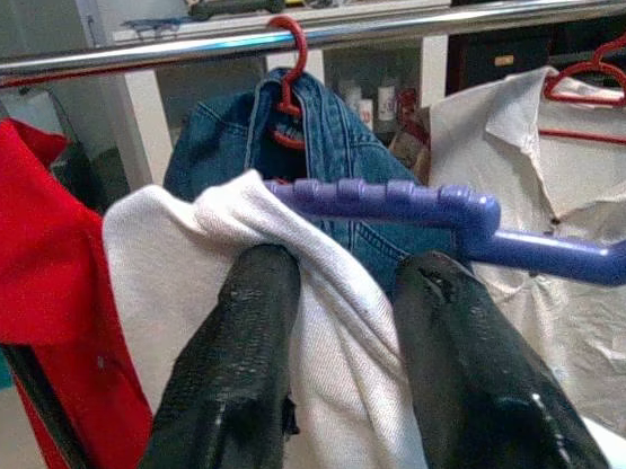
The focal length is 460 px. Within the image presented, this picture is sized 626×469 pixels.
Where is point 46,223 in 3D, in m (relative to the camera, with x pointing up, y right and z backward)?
(0.008, -0.191, -0.326)

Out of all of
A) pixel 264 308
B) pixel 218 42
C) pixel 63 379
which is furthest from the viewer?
pixel 63 379

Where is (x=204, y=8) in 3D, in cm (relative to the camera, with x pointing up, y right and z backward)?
(54.4, -26.0, -109.0)

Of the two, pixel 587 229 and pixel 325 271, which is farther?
pixel 587 229

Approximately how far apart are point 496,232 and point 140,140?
3.283 feet

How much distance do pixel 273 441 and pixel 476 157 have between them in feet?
1.655

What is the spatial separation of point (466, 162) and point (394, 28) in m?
0.212

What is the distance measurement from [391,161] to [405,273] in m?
0.261

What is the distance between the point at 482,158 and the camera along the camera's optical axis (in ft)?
1.682

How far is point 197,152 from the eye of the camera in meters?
0.440

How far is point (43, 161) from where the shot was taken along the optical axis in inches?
14.87

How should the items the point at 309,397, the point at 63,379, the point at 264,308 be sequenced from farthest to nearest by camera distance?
the point at 63,379 > the point at 309,397 > the point at 264,308

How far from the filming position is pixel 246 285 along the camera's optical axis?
3.05 inches

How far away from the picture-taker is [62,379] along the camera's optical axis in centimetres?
45.9

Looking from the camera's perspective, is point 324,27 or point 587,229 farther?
point 587,229

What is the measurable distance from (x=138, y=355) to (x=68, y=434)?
46.1 cm

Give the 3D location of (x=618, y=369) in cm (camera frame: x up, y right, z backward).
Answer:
(-14.3, 32.4, -48.6)

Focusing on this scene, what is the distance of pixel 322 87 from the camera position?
0.355 metres

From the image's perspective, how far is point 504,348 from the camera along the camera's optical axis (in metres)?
0.063

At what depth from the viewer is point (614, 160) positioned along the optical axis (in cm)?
46.2

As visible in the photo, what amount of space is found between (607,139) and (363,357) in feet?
1.562

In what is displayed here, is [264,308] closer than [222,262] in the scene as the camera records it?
Yes

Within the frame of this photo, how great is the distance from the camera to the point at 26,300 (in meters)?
0.343
